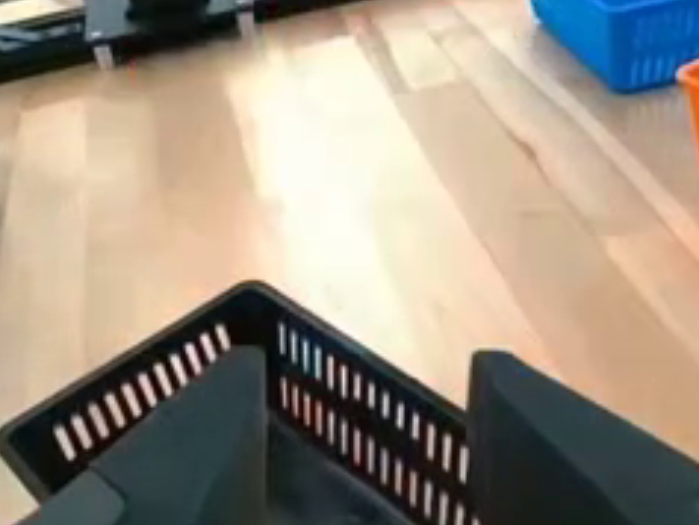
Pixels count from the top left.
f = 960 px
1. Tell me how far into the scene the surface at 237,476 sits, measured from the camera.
~8.3 cm.
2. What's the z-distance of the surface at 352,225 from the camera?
~48.3 cm.
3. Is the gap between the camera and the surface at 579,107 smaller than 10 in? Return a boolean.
False
